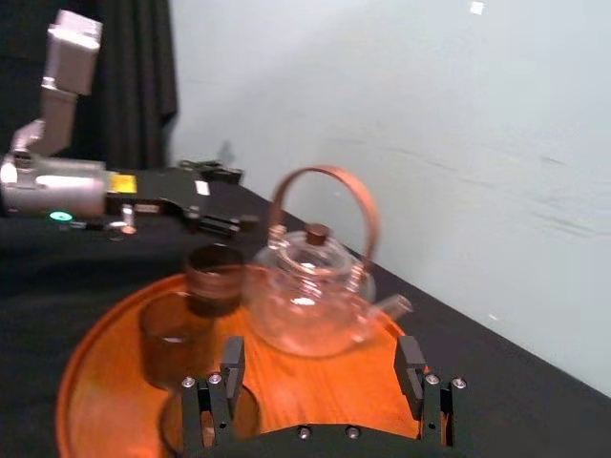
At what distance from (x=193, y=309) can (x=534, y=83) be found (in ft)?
1.437

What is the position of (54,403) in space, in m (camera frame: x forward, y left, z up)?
(0.306, 0.208, -0.138)

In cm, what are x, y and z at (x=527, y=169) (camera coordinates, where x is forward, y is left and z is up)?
(43.1, -25.4, 7.6)

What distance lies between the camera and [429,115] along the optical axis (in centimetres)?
50.6

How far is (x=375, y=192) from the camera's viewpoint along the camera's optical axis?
59.5cm

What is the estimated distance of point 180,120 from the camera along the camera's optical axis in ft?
3.358

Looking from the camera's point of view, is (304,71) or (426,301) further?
(304,71)

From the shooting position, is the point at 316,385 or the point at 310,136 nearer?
the point at 316,385

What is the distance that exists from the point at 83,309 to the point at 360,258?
1.289 feet

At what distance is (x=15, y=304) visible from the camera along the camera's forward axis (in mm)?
402

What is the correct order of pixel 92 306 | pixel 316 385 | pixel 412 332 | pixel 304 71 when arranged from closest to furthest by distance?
pixel 316 385, pixel 92 306, pixel 412 332, pixel 304 71

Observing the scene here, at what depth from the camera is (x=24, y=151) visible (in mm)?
315

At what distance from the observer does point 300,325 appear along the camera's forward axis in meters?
0.372

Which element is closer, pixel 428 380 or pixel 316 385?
pixel 428 380

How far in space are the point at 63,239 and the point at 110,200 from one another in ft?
0.782

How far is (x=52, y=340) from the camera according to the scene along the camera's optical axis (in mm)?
365

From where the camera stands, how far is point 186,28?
2.978 ft

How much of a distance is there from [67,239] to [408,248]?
500 mm

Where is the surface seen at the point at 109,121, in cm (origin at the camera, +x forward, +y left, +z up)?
(98.9, 52.6, 30.1)

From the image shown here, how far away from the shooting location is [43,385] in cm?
31.8

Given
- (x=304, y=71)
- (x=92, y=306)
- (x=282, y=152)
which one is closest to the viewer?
(x=92, y=306)

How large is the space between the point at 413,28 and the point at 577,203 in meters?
0.300

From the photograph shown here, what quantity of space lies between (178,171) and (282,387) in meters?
0.252
